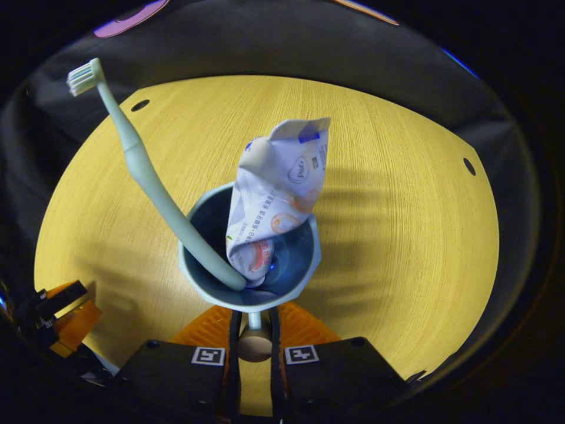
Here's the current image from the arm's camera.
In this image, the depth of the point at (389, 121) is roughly 10.9 in.
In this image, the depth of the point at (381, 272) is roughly 6.9 in.
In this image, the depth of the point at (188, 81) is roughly 12.6 in.
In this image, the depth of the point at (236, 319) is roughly 3.6 in.
